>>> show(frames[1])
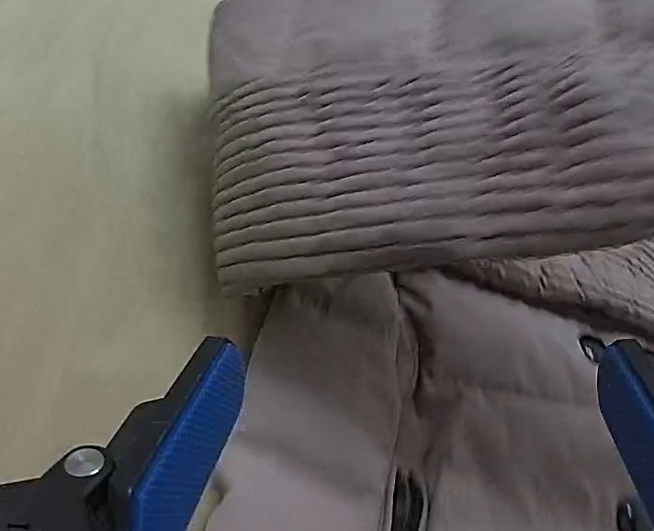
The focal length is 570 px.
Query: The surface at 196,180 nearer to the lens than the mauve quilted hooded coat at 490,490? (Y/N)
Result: N
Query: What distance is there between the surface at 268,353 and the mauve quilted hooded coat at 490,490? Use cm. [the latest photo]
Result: About 10.8cm
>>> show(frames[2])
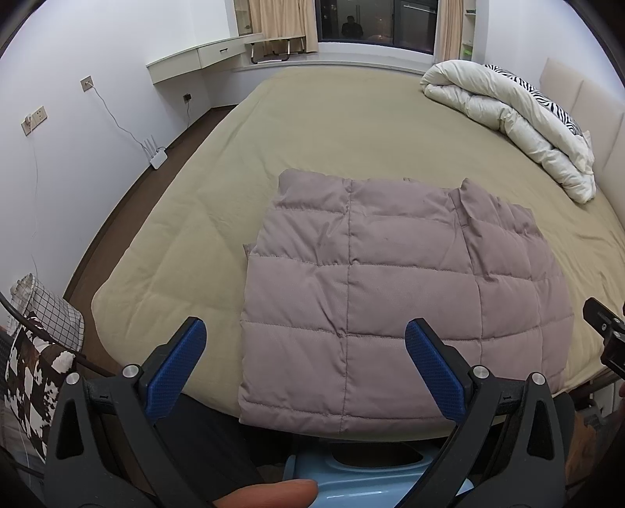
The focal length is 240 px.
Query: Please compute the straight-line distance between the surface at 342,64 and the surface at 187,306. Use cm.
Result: About 222.3cm
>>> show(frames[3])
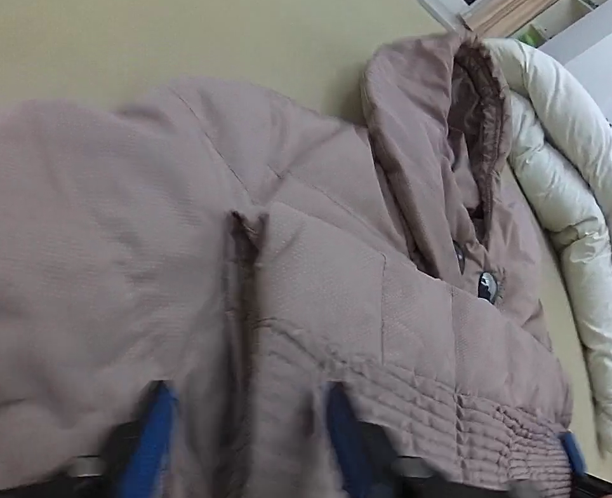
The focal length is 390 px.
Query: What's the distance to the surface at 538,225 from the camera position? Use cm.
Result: About 71.7cm
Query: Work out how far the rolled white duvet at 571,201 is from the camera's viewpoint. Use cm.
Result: About 67.8cm
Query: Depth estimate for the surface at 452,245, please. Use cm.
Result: About 27.2cm
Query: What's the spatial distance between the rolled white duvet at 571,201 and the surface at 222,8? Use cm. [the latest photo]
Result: About 73.5cm
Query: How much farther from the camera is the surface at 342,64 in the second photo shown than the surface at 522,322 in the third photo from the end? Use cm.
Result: 132.7cm
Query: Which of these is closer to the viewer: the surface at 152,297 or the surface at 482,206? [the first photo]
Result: The surface at 482,206
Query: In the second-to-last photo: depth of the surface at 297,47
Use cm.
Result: About 196.5cm
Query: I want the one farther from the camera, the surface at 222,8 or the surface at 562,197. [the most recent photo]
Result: The surface at 562,197
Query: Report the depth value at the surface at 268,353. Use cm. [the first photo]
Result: About 23.2cm
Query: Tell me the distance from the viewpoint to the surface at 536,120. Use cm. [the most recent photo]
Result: About 73.3cm
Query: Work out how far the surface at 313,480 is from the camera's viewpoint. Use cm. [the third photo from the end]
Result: About 20.2cm
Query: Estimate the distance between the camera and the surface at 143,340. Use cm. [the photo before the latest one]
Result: About 23.7cm
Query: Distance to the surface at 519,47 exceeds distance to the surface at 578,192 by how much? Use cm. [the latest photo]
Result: About 15.2cm
